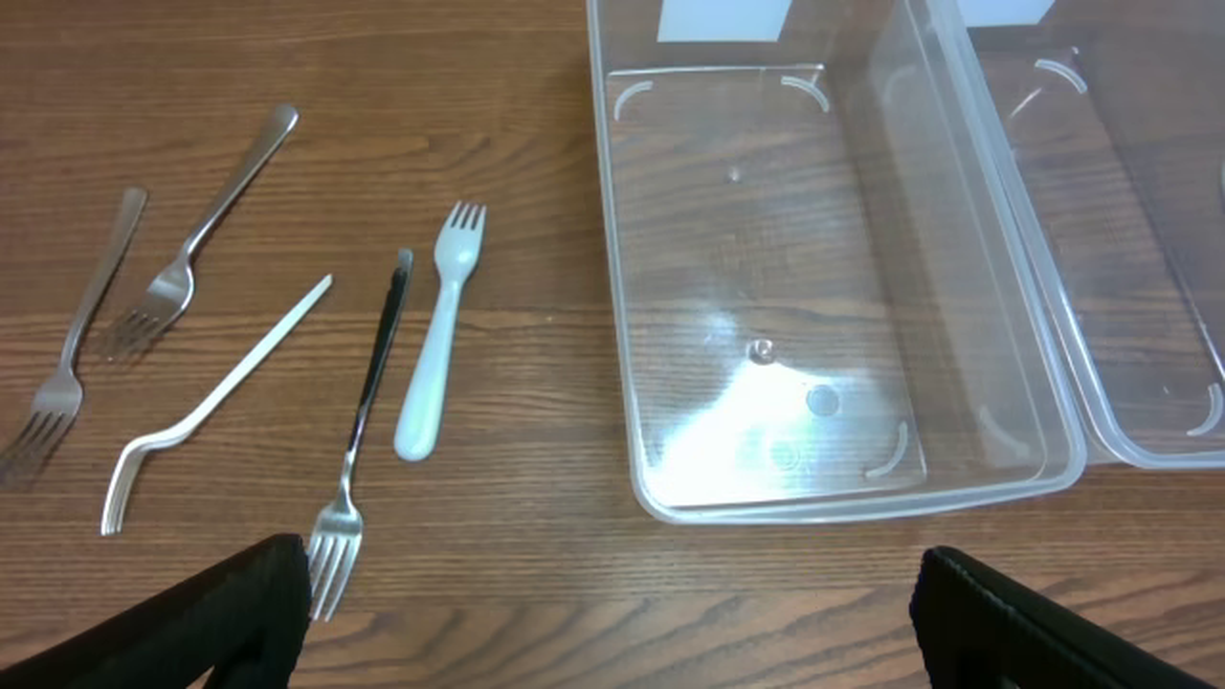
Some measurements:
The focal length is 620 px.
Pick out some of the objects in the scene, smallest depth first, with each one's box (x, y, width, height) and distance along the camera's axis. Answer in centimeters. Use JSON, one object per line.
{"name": "silver metal fork", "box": [308, 249, 105, 371], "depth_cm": 31.3}
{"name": "silver metal fork", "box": [100, 276, 233, 260], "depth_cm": 32.1}
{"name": "silver metal fork", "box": [0, 188, 147, 300], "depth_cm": 32.9}
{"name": "silver metal fork", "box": [100, 105, 199, 255], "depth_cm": 35.2}
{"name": "clear plastic bin", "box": [590, 0, 495, 522], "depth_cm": 37.2}
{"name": "clear plastic bin", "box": [972, 0, 253, 469], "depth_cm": 43.1}

